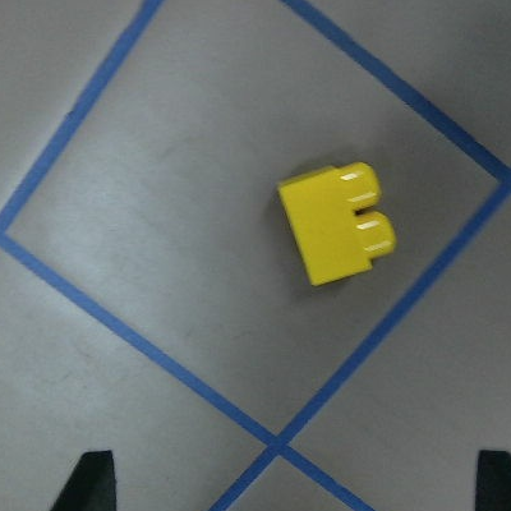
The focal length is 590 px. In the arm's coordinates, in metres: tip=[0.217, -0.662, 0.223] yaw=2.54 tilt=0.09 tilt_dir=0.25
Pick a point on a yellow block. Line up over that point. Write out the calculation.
Yellow block: at (340, 238)
Where the gripper would land: (296, 270)
Error right in the picture ≈ 0.026 m
Error up in the picture ≈ 0.026 m
Picture right, in the arm's axes = (cos(yaw), sin(yaw)) = (cos(2.54), sin(2.54)) = (-0.824, 0.566)
Picture up, in the arm's axes = (-sin(yaw), cos(yaw)) = (-0.566, -0.824)
Move = error right × picture right + error up × picture up = 0.026 × (-0.824, 0.566) + 0.026 × (-0.566, -0.824) = (-0.036, -0.007) m
Goal = tip + move = (0.217, -0.662) + (-0.036, -0.007) = (0.181, -0.669) m
Distance to move = √((-0.036)² + (-0.007)²) = 0.037 m
Lined up before moving (within 0.02 m)? 0.037 ≥ 0.02, so no
